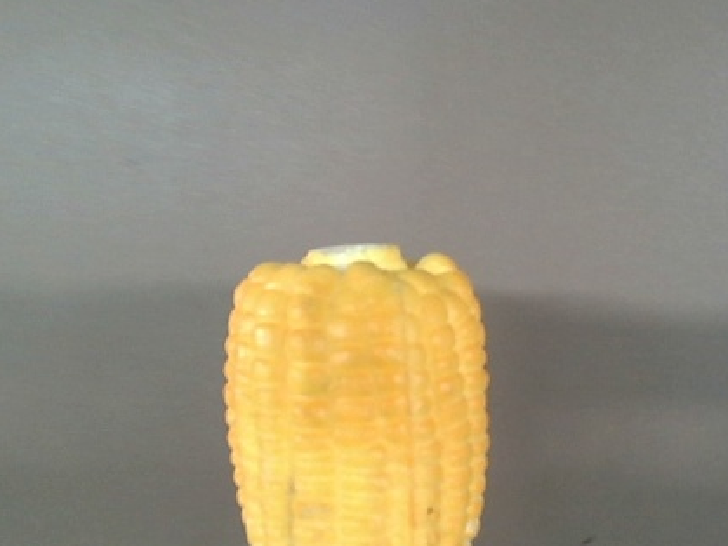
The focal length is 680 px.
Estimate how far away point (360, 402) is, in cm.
11.5
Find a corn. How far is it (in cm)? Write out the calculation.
Location: (357, 357)
Endpoints: (238, 492), (482, 492)
Size in pixels = 482 - 238 = 244 px
Real size ≈ 4.5 cm
Distance = focal length * real size / size in pixels = 680 * 4.5 / 244 = 12.5 cm
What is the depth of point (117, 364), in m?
0.244
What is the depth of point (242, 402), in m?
0.121
